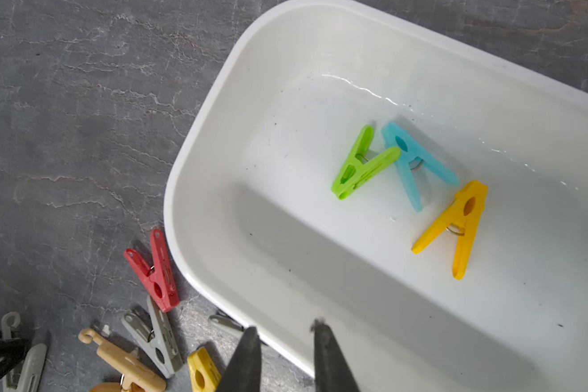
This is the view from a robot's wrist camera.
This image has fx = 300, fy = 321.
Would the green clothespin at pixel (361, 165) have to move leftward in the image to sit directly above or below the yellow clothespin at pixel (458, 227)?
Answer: no
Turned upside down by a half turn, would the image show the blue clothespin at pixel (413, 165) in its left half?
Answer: yes
